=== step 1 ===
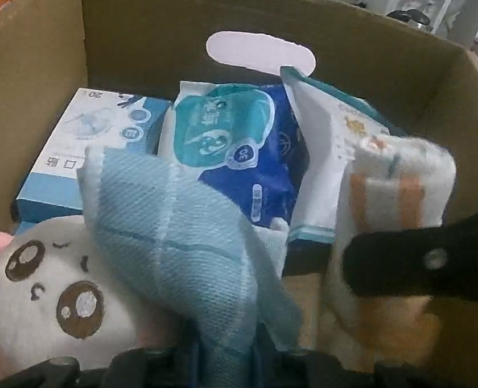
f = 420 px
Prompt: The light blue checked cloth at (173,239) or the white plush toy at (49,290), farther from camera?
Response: The white plush toy is deeper.

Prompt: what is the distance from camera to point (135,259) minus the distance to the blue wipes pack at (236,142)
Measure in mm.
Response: -121mm.

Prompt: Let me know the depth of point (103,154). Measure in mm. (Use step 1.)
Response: Looks like 110mm.

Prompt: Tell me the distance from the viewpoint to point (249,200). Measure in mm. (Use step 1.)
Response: Somewhere near 208mm.

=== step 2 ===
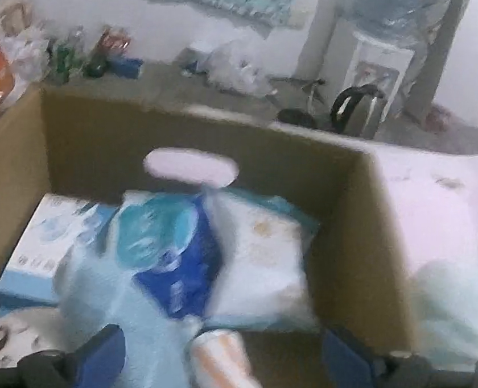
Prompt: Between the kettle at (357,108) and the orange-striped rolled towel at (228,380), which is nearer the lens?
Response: Should be the orange-striped rolled towel.

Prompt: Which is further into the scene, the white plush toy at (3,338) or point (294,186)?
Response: Point (294,186) is deeper.

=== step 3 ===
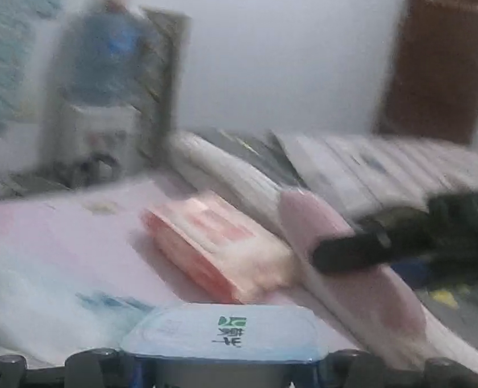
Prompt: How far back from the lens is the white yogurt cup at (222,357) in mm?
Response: About 100mm from the camera.

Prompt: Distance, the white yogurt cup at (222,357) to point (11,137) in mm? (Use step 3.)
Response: ~1834mm

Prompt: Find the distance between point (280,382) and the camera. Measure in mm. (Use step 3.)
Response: Estimated at 103mm.

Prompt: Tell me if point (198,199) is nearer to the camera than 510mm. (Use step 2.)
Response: Yep.

